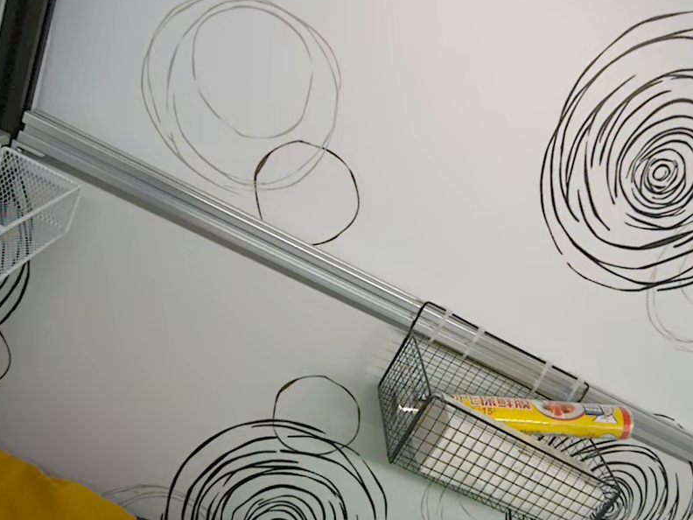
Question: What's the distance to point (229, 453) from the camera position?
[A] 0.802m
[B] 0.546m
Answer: [A]

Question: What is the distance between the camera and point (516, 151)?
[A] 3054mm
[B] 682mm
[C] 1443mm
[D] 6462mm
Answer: [B]

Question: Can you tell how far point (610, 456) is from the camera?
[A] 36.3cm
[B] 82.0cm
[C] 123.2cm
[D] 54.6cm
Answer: [B]

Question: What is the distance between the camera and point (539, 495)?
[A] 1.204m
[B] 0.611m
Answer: [B]

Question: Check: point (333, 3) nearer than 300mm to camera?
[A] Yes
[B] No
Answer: [B]

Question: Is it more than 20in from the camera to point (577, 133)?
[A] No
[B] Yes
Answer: [B]

